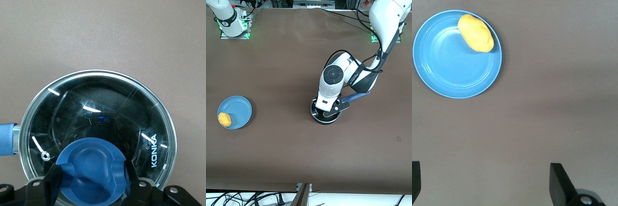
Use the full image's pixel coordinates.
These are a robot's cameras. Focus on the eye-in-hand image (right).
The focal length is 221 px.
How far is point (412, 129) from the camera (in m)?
0.558
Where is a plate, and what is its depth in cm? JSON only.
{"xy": [449, 72], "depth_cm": 51.4}
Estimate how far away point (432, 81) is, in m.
0.515
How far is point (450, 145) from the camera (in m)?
0.572
